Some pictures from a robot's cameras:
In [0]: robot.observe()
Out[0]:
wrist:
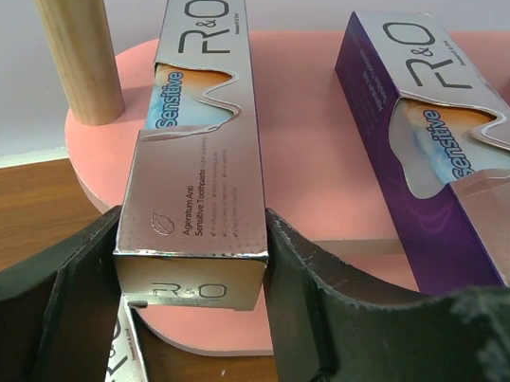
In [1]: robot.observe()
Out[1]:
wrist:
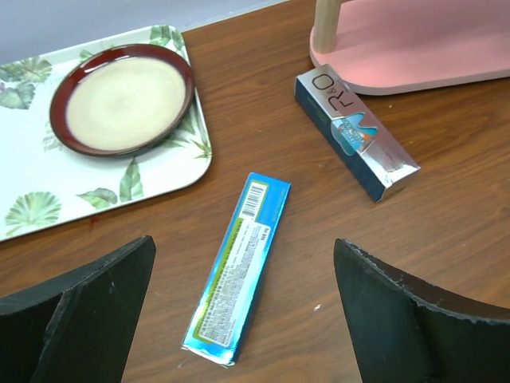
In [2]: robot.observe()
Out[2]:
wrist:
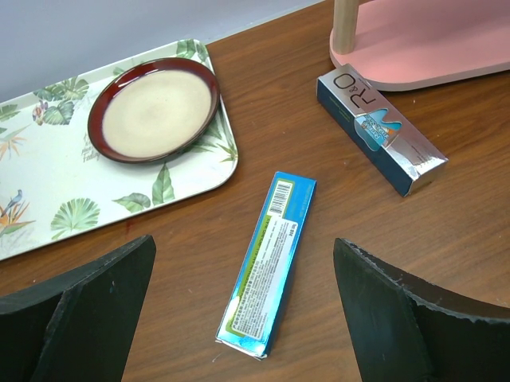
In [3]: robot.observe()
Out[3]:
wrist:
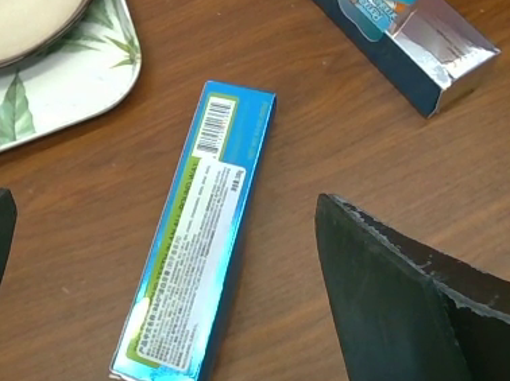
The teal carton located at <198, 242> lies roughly 16.5 centimeters from the fingertips.
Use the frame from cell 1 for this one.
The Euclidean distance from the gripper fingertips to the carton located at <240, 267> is 16.3 centimeters.
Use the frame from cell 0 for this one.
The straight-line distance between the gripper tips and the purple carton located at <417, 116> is 10.3 centimeters.
